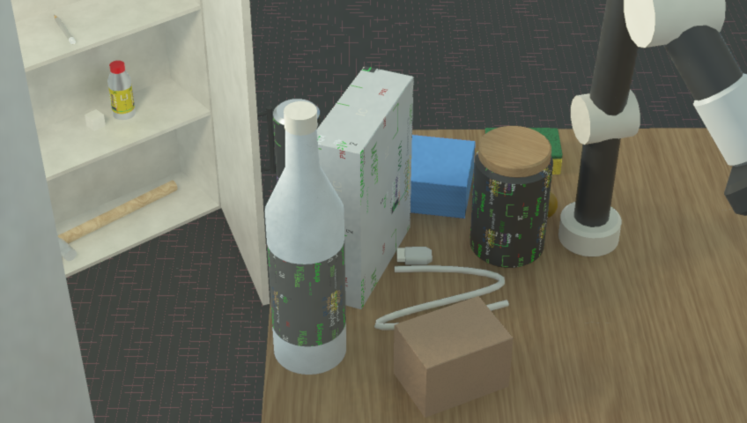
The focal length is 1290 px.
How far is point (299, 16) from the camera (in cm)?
344.8
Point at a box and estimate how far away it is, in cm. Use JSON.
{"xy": [441, 175], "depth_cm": 151.1}
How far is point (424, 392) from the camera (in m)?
1.259
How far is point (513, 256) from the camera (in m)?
1.436
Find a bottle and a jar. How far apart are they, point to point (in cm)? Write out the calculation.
Bottle: at (306, 254), depth ≈ 122.4 cm
Jar: at (511, 196), depth ≈ 138.4 cm
Difference across the image ≈ 21.9 cm
Depth difference = 138.4 - 122.4 = 16.0 cm
Straight-line distance = sqrt(difference across the image^2 + depth difference^2) = sqrt(21.9^2 + 16.0^2) = 27.1 cm
